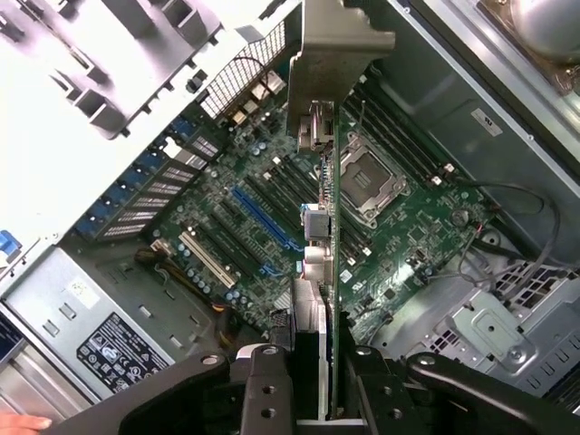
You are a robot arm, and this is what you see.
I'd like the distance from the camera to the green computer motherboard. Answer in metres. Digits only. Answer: 0.430
